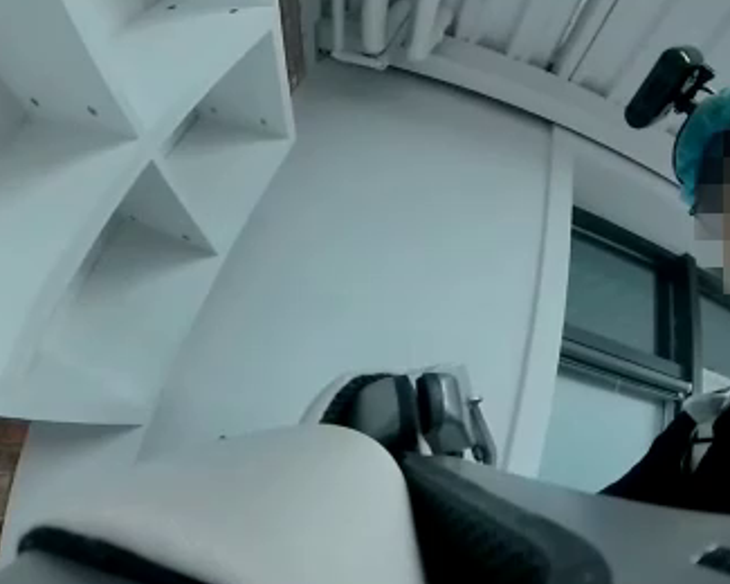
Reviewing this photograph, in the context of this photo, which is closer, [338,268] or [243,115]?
[243,115]

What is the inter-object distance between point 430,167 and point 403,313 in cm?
53.3

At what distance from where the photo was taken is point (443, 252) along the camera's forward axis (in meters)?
0.986

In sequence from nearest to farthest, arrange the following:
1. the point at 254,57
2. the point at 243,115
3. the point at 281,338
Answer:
the point at 254,57
the point at 243,115
the point at 281,338

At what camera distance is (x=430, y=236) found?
1002 millimetres

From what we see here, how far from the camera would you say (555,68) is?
118.1 cm

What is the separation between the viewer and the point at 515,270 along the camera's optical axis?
98.6 centimetres

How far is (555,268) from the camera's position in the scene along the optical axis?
3.231 ft

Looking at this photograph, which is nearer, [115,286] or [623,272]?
[115,286]

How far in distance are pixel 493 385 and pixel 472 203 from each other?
22.98 inches

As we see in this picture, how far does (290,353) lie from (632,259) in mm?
1771

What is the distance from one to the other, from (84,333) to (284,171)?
2.464 ft

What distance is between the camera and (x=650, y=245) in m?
1.416

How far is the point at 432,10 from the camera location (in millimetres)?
840

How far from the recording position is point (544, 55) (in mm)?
1165

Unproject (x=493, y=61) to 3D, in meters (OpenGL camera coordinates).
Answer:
(0.510, 0.945, -1.170)

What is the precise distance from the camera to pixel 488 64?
3.799 ft

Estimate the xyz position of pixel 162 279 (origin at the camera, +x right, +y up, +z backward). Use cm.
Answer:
(-36.2, 2.2, -56.5)

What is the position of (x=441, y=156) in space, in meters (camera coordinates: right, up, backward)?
(0.264, 0.480, -1.125)

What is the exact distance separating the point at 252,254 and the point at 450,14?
1235 millimetres

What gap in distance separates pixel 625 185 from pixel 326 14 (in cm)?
144.3

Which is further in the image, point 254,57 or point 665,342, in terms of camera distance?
point 665,342

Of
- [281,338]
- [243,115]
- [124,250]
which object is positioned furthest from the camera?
[281,338]
